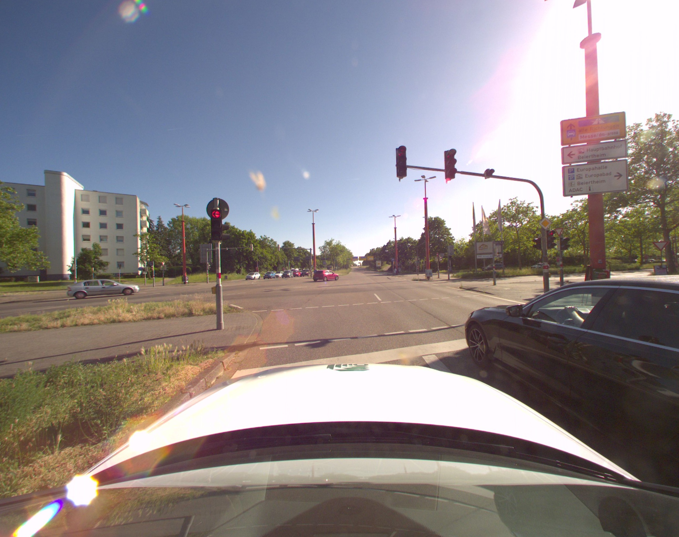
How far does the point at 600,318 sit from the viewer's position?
211 centimetres

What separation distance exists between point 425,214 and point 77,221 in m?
68.1

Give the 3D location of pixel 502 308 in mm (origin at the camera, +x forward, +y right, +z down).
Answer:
(3096, 1930, 496)

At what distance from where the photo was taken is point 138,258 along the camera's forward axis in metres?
58.4

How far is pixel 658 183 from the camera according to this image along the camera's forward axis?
21.0 m

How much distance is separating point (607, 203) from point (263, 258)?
71775mm

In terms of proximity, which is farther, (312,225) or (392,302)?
(312,225)

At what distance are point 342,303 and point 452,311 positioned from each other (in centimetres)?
465

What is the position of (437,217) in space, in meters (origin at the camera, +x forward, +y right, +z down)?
(66.39, 24.25, -12.66)

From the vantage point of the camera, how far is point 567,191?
9.70m

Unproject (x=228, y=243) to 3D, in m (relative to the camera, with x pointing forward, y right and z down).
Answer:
(63.95, -29.20, -5.69)

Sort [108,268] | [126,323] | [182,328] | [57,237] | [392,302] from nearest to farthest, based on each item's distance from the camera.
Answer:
[182,328], [126,323], [392,302], [57,237], [108,268]

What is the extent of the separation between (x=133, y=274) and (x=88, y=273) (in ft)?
30.7

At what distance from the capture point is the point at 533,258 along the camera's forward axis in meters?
70.3

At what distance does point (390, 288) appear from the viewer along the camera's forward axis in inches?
754

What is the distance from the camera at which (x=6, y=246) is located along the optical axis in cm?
3243

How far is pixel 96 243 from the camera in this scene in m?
53.5

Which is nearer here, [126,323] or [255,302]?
[126,323]

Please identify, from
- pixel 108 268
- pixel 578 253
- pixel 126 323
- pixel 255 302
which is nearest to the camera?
pixel 126 323

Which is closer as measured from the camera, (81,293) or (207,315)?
(207,315)

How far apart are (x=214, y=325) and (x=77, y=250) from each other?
223ft

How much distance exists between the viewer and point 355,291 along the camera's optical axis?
17.1 meters

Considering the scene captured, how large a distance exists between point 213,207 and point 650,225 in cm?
3500
